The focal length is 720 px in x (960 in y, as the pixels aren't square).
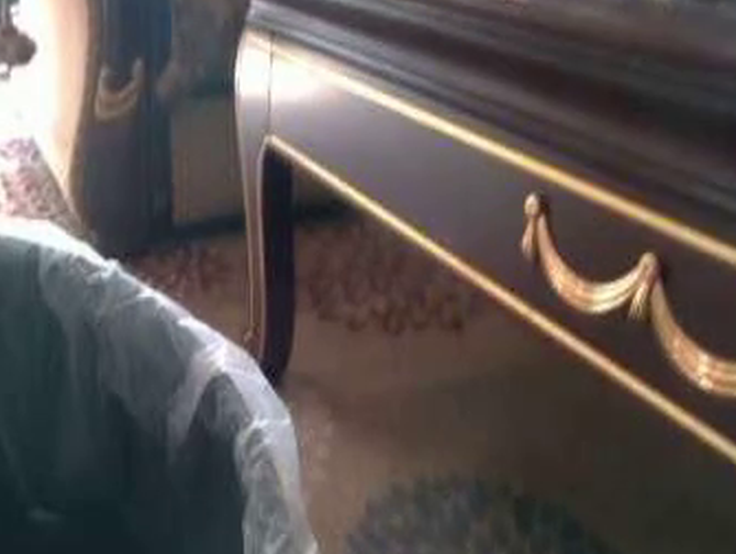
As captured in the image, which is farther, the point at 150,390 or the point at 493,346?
the point at 493,346

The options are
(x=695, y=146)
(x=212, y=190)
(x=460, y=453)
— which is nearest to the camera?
(x=695, y=146)

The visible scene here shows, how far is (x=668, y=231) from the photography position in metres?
0.535

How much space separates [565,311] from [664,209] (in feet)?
0.359

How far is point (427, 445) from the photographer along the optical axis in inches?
41.47

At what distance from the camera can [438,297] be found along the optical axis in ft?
4.830

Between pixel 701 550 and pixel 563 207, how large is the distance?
1.682 ft

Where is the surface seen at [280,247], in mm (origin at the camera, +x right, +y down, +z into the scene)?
(-136, -33, 1086)

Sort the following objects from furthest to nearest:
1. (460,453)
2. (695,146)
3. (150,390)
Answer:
(460,453), (695,146), (150,390)

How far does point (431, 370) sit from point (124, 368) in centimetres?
104.4

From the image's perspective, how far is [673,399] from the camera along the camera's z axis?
21.37 inches

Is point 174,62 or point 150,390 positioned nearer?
point 150,390

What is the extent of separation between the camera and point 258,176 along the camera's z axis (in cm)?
105.5

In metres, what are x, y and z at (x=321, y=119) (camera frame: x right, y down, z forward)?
(-0.062, -0.148, 0.930)

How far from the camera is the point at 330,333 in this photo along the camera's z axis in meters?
1.300

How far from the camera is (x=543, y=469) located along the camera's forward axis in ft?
3.416

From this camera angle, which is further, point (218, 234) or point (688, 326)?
point (218, 234)

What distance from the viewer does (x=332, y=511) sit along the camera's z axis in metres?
0.908

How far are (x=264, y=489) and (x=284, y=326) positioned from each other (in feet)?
3.124

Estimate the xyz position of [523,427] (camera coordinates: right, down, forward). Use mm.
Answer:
(231, 174, 1127)

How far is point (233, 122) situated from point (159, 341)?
138.4 centimetres

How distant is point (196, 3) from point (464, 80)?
0.854 meters

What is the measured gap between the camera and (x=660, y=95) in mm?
538
